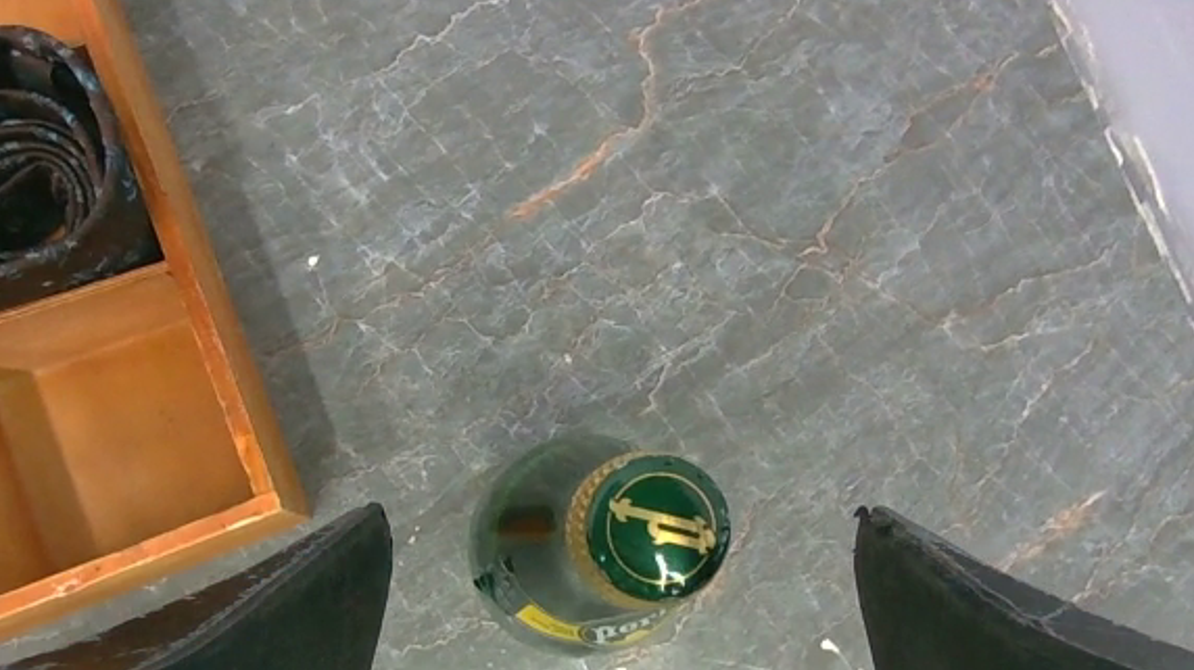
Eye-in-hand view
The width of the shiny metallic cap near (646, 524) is 0.027m.
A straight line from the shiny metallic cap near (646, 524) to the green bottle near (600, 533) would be 0.008m long.
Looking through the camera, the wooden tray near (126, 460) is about 0.293m away.
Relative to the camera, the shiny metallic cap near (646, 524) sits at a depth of 0.135m.
